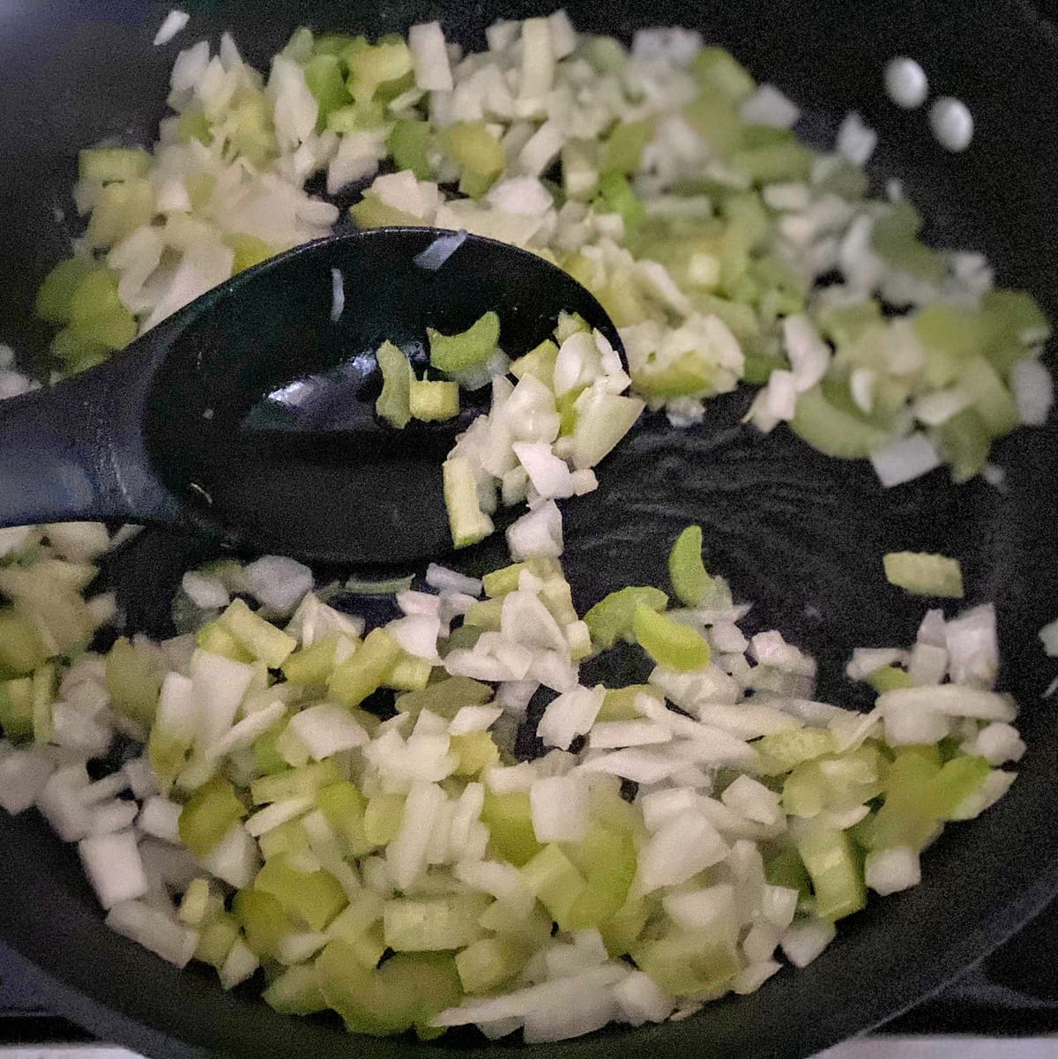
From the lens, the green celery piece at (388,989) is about 30.3 centimeters away.
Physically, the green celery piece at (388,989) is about 2.8 centimeters in length.
